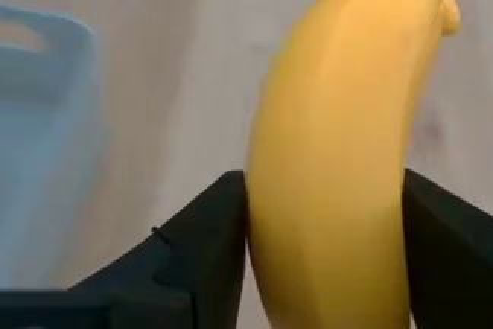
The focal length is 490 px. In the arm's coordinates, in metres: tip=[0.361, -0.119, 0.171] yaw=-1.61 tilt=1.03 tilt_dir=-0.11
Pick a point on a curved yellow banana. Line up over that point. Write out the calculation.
Curved yellow banana: at (347, 75)
Going straight down, the gripper lands at: (317, 187)
Gap right in the image ≈ 0.001 m
Gap up in the image ≈ 0.009 m
Image right, in the arm's axes = (cos(yaw), sin(yaw)) = (cos(-1.61), sin(-1.61)) = (-0.039, -0.999)
Image up, in the arm's axes = (-sin(yaw), cos(yaw)) = (0.999, -0.039)
Move = gap right × image right + gap up × image up = 0.001 × (-0.039, -0.999) + 0.009 × (0.999, -0.039) = (0.009, -0.001) m
Goal = tip + move = (0.361, -0.119) + (0.009, -0.001) = (0.370, -0.120) m
Length of the move = √(0.009² + (-0.001)²) = 0.009 m
Lined up to begin with (within 0.02 m)? 0.009 < 0.02, so yes
